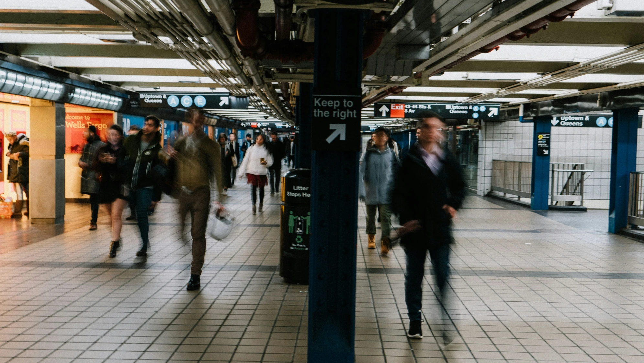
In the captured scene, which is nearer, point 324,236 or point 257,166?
point 324,236

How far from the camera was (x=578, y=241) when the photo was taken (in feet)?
32.9

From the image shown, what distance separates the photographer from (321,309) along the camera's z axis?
3598 millimetres

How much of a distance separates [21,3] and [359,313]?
14.8ft

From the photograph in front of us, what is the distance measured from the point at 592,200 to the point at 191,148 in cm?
1721

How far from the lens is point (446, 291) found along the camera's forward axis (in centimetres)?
440

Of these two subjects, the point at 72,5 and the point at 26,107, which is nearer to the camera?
the point at 72,5

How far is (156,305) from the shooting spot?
5.42 meters

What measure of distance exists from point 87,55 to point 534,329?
7218 mm

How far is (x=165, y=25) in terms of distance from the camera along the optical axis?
502cm

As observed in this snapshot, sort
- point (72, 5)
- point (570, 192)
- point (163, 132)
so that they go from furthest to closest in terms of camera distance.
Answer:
point (163, 132) > point (570, 192) > point (72, 5)

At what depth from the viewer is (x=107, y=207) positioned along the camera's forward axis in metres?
7.67

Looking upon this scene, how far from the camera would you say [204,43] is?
581 centimetres

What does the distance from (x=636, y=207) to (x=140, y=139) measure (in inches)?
365

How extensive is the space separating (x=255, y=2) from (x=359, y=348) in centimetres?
273

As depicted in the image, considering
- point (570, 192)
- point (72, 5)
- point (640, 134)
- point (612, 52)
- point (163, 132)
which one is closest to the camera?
point (72, 5)

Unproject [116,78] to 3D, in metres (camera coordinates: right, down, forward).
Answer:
(-4.48, -2.24, 12.29)

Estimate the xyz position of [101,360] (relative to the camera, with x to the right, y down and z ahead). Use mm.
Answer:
(-1580, 1284, 4027)

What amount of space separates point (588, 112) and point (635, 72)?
10.5ft

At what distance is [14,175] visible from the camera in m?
11.5

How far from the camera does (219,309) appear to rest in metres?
5.34

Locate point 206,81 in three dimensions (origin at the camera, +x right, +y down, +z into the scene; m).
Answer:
(-2.54, -2.19, 12.42)

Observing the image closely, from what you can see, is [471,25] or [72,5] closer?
[471,25]
